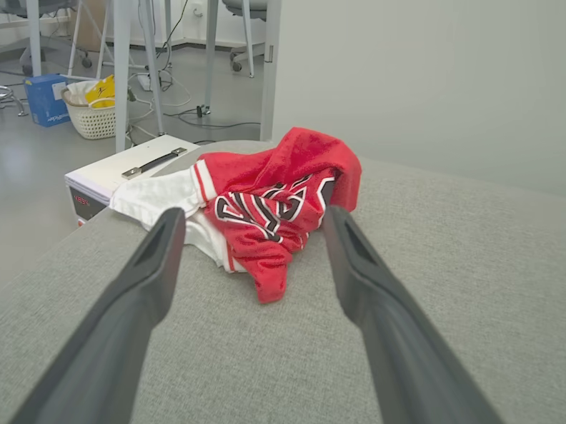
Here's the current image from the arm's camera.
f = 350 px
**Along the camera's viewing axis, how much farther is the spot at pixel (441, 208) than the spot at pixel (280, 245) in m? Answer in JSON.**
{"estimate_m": 0.119}

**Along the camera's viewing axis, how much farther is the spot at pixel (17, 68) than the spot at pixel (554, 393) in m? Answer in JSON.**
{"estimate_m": 1.861}

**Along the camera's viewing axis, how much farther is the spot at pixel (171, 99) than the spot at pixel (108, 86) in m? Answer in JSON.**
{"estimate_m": 0.465}

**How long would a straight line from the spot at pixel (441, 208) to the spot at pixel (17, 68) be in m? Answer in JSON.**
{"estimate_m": 2.771}

